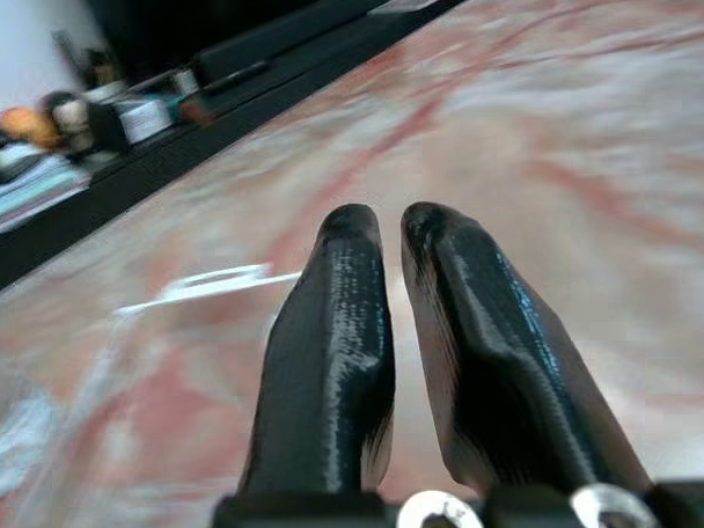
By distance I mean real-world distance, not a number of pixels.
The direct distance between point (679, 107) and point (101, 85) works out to one hundred twenty-four centimetres.
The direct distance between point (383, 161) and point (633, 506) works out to thirty-one centimetres.
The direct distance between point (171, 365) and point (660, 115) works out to thirty-three centimetres.
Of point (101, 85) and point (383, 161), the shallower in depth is point (383, 161).
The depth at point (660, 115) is thirty centimetres.
